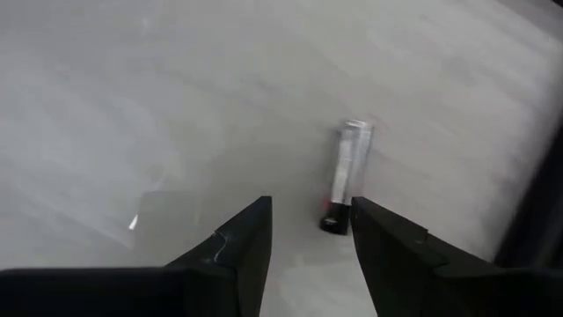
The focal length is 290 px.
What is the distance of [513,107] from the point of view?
5.96 inches

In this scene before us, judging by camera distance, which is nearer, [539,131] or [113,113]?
[113,113]

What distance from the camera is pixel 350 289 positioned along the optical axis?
5.33 inches

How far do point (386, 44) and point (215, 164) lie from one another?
10.4cm

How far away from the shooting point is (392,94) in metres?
0.144

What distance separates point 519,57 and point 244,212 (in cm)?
17.0

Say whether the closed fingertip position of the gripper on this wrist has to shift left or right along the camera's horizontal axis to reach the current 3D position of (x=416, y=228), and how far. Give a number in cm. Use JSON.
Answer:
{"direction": "right", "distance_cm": 2.5}

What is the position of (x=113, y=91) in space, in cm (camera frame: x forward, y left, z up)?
(12.7, 7.7, 3.1)

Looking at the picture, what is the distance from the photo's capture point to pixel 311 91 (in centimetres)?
13.9

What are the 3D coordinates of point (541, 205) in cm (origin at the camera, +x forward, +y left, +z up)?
(14.1, -12.8, -2.3)

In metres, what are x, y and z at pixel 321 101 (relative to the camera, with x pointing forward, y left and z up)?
(0.139, -0.018, 0.028)

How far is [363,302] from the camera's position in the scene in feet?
0.445

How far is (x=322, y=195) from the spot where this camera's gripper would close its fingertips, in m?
0.028

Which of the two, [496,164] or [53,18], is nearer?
[53,18]

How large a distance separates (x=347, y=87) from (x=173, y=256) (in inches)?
4.46

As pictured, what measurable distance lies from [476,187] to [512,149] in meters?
0.030

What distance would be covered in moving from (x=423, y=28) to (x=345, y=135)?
0.071 metres

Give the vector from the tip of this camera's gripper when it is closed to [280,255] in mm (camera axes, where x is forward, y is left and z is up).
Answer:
(23, 12, -26)

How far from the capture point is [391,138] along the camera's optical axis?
0.142 metres

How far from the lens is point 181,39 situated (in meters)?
0.132

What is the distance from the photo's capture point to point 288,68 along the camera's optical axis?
13.8 centimetres

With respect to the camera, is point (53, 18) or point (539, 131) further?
point (539, 131)

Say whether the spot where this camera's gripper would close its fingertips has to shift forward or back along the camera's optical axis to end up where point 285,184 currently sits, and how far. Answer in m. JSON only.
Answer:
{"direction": "forward", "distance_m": 0.025}

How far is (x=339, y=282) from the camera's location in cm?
13.5

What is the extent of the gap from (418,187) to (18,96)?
188mm
